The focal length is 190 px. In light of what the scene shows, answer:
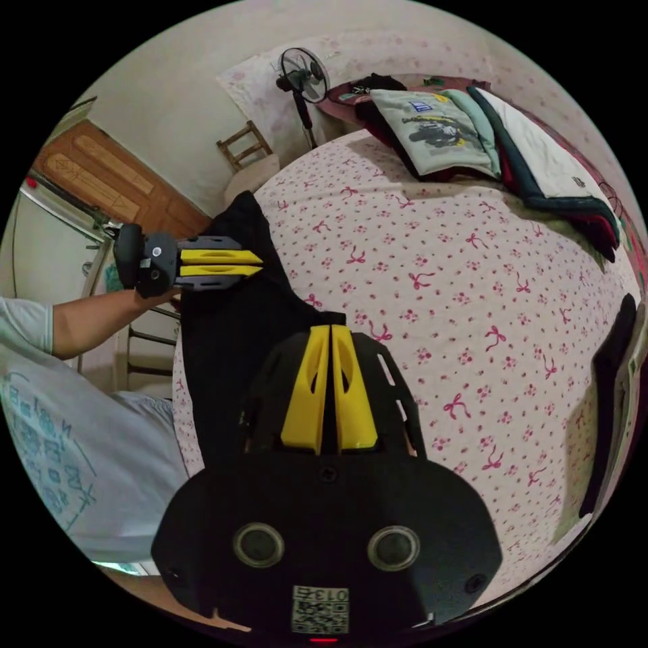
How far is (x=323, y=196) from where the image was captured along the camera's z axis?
29.6 centimetres

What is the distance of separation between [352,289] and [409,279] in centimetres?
7.4

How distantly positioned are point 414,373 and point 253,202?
403mm

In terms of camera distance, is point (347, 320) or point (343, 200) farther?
point (343, 200)

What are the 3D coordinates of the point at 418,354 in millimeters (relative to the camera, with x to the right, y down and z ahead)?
(102, 27, 191)

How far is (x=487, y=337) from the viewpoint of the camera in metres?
0.167

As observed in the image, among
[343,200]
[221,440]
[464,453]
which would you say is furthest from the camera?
[343,200]

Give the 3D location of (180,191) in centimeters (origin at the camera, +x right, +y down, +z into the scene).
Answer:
(-120.1, -113.7, 103.1)

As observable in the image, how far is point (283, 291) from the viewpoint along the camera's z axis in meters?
0.257

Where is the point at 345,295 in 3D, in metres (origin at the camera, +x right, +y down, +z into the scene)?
(0.026, -0.042, 0.237)

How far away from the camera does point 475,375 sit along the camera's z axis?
0.164 metres

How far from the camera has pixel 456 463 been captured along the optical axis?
0.145m

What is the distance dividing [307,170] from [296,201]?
11.9cm

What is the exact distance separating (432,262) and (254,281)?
0.254 m

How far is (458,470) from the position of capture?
0.464 feet

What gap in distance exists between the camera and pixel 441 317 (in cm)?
19.1

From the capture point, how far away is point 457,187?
0.208 metres

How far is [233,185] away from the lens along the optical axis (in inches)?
39.42

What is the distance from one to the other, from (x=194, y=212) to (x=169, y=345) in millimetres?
1280

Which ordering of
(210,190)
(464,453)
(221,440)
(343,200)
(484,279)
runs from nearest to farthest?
1. (464,453)
2. (484,279)
3. (221,440)
4. (343,200)
5. (210,190)

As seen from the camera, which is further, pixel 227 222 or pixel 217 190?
pixel 217 190

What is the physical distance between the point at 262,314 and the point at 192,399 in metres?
0.205

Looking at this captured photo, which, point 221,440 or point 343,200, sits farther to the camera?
point 343,200
